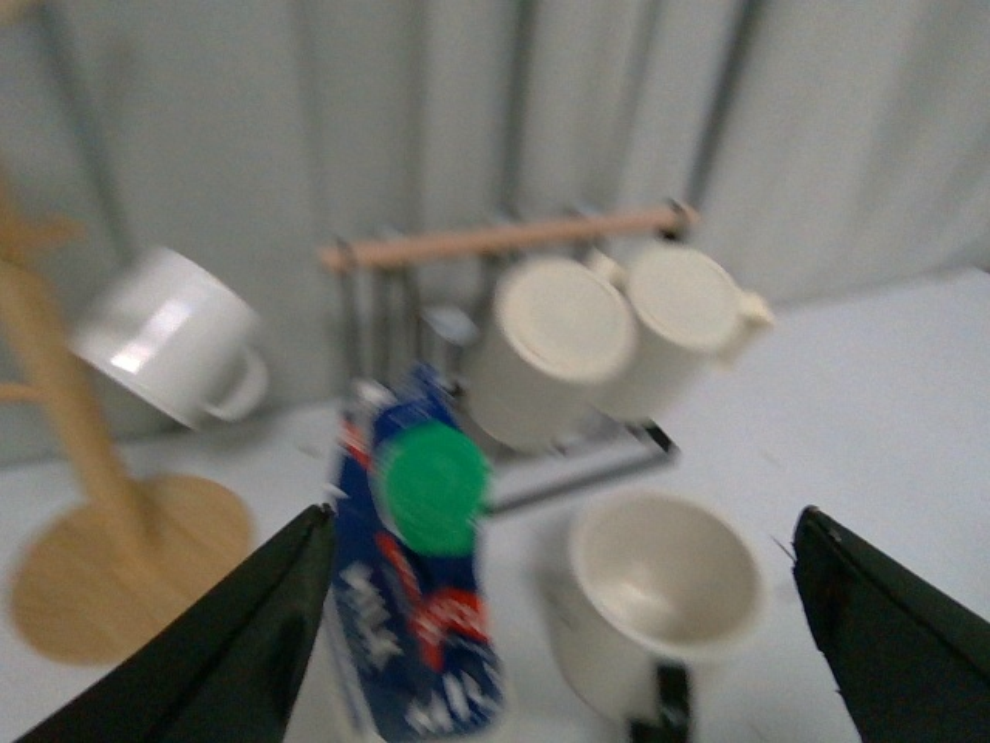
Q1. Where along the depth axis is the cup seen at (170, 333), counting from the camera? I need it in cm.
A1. About 28.9 centimeters from the camera.

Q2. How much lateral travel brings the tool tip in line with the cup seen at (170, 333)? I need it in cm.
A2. About 16.1 centimeters left, I think.

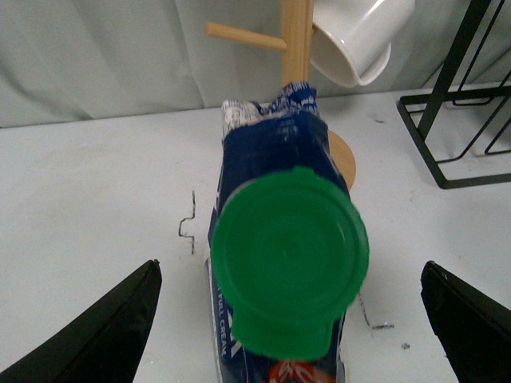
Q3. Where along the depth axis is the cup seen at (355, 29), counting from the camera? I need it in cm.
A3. About 21.3 centimeters from the camera.

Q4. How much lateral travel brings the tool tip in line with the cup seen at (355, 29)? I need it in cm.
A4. About 5.9 centimeters right, I think.

